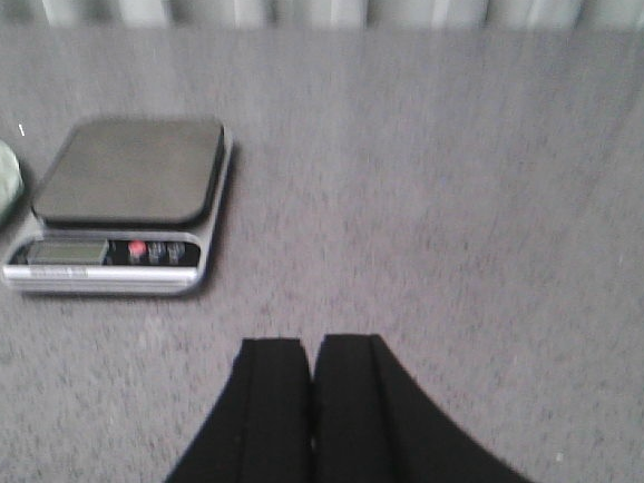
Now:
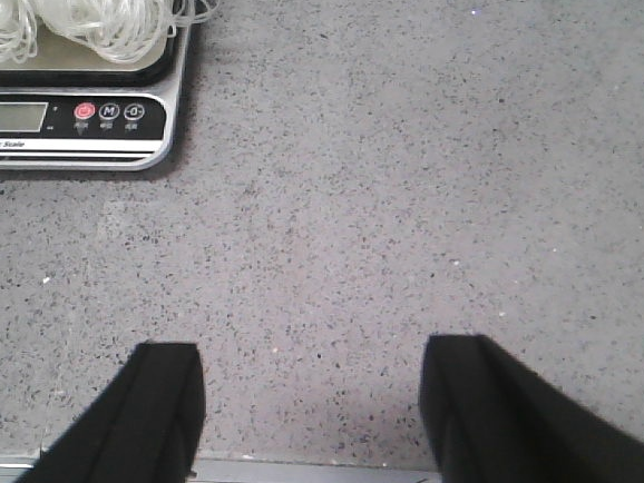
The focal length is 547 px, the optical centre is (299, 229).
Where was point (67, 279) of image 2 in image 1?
[111, 380]
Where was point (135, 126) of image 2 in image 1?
[176, 259]
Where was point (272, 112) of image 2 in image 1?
[283, 251]
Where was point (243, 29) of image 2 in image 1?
[262, 190]
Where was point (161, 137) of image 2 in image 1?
[196, 268]
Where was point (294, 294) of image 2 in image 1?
hidden
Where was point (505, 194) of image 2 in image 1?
[472, 316]
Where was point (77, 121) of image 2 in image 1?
[130, 254]
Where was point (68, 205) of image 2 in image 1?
[116, 321]
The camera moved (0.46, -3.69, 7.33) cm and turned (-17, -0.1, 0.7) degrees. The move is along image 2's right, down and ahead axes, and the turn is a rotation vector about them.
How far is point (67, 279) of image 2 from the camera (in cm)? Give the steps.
In image 1: (111, 380)
Lens distortion: small
With the camera's turn undone = (111, 380) rotated by (17, 0.1, -0.7) degrees = (120, 216)
Shift in y = 216 - 279 = -63 px
Pixels from centre = 216 - 229 = -13 px
Depth = (focal length * move down - pixels from centre * move ahead) / shift = (547 * (-3.69) - (-13) * 7.33) / (-63) = (-2018.43 - (-95.29)) / (-63) = -1923.14 / (-63) = 30.5 cm
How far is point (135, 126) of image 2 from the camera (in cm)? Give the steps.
In image 1: (176, 259)
Lens distortion: small
With the camera's turn undone = (176, 259) rotated by (17, 0.1, -0.7) degrees = (173, 96)
Shift in x = 173 - 135 = 38 px
Pixels from centre = 173 - 299 = -126 px
Depth = (focal length * move right - pixels from centre * move ahead) / shift = (547 * 0.46 - (-126) * 7.33) / 38 = (251.62 - (-923.58)) / 38 = 1175.2 / 38 = 30.9 cm
